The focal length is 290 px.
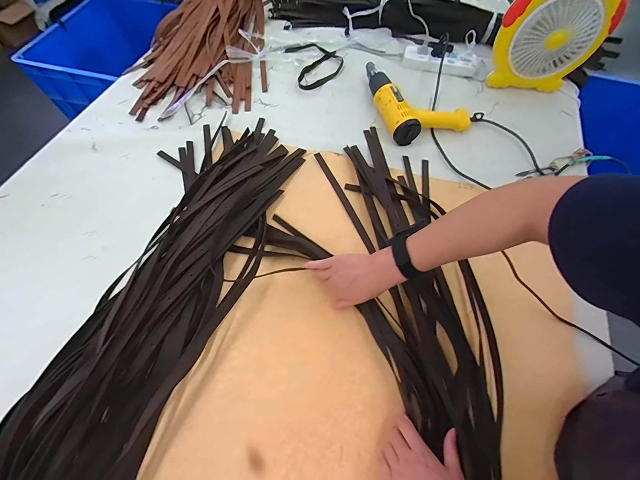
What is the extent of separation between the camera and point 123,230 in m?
0.592

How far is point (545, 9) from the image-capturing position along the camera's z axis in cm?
64.9

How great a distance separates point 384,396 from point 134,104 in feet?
2.913

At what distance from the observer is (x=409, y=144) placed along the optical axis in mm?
703

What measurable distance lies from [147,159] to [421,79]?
2.503 feet

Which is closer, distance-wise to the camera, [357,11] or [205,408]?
[205,408]

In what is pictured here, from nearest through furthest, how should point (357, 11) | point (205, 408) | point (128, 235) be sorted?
point (205, 408) < point (128, 235) < point (357, 11)

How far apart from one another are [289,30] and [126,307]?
0.919m

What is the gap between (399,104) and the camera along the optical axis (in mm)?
680

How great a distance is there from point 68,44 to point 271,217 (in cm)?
163.7

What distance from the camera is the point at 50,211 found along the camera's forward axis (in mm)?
599

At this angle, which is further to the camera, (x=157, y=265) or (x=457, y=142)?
(x=457, y=142)

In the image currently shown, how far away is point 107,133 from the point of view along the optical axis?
0.701 meters

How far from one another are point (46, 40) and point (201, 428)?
1.832 m

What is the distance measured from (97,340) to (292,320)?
0.999 ft

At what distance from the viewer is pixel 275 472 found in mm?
415

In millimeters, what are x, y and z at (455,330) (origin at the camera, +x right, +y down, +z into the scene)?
(234, 156, 496)

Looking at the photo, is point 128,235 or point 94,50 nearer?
point 128,235

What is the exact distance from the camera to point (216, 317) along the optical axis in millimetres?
495

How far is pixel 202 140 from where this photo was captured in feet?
2.274

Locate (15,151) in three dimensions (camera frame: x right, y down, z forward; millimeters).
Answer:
(-1251, -363, 1179)

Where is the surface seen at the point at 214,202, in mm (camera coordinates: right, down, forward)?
(-210, -75, 569)

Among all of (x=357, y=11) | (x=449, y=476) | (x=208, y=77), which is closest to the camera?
(x=449, y=476)
